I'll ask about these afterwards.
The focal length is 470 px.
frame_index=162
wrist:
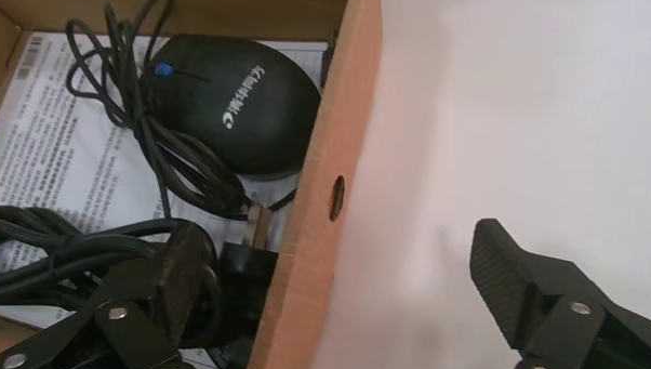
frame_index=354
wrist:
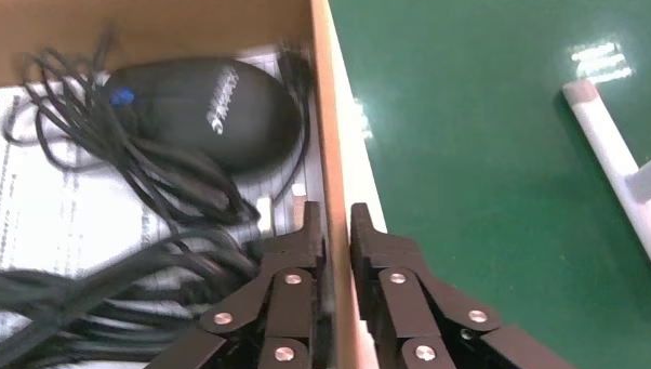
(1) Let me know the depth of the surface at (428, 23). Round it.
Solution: 1.06 m.
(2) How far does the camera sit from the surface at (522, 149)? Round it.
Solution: The depth is 0.96 m.
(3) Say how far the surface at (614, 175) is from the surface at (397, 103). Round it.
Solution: Approximately 0.44 m.
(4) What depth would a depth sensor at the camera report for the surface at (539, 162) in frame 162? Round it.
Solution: I'd estimate 0.20 m.
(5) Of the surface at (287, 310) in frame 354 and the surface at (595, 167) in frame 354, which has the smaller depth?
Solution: The surface at (287, 310) in frame 354 is closer.
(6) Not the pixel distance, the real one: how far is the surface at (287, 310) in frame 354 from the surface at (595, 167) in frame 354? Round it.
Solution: roughly 1.00 m
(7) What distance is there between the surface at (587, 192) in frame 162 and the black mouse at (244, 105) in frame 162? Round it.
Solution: That's roughly 0.14 m.
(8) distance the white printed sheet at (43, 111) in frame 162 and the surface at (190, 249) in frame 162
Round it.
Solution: Somewhere around 0.19 m.
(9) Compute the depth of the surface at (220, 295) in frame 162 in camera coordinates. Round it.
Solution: Roughly 0.18 m.
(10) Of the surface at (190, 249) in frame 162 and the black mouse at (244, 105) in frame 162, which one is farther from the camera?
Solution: Looks like the black mouse at (244, 105) in frame 162.
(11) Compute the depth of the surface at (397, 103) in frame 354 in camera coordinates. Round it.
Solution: Its depth is about 1.00 m.
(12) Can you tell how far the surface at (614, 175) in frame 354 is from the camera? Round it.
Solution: 0.92 m, roughly.
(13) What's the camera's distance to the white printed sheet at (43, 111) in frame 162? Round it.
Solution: Its depth is about 0.27 m.
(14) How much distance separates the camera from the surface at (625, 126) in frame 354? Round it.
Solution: About 0.97 m from the camera.
